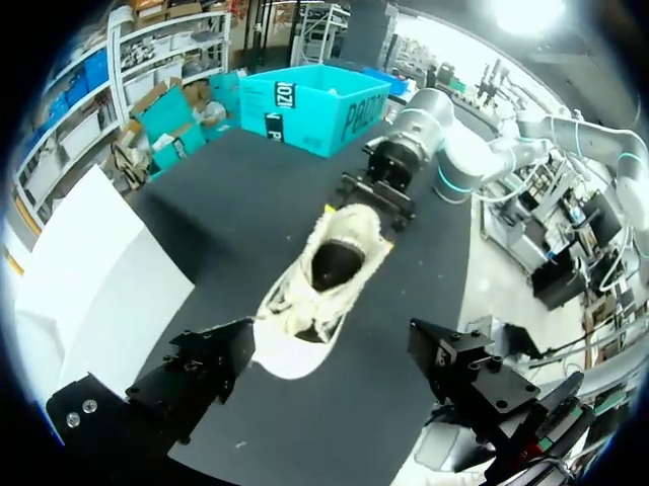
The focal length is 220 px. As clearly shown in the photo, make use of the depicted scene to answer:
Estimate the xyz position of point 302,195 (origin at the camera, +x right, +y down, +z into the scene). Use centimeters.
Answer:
(-5.2, -10.0, 39.4)

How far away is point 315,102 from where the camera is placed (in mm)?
359

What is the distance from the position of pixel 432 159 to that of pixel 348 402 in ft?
2.361

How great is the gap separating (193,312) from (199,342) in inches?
8.83

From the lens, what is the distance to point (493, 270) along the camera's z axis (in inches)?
56.35

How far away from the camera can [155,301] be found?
187 millimetres

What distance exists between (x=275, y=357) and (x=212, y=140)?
0.543 metres

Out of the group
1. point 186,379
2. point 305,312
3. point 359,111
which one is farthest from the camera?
point 359,111

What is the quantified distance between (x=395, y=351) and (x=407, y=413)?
9.8 cm

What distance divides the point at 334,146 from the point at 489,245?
185.5 centimetres

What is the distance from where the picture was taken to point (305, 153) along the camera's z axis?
18.78 inches

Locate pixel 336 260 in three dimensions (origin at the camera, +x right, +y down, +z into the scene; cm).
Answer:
(0.7, 1.3, 24.5)

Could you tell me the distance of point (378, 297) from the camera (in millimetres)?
311

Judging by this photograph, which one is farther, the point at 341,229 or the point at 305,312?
the point at 341,229

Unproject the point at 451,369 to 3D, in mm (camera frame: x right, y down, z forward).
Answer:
(46, 45, 62)

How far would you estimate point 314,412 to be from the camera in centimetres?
20.6

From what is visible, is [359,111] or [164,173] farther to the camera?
[359,111]

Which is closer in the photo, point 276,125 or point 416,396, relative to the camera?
point 416,396

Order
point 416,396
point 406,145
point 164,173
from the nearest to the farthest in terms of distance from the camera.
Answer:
1. point 416,396
2. point 406,145
3. point 164,173

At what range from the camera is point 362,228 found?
31.9cm

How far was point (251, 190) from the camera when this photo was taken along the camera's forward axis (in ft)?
1.238

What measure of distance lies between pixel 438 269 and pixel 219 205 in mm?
420

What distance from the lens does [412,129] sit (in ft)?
1.013
